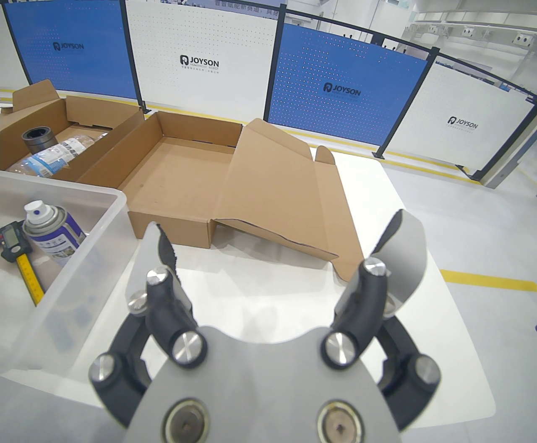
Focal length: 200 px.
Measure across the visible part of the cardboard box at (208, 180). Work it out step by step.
Physical size ≈ 48.4 cm
Opposite edges: (101, 158), (348, 209)
Size in pixels = √((348 − 101)² + (209 − 158)²) = 252 px
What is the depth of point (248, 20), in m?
1.754
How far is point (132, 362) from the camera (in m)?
0.065
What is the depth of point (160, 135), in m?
0.502
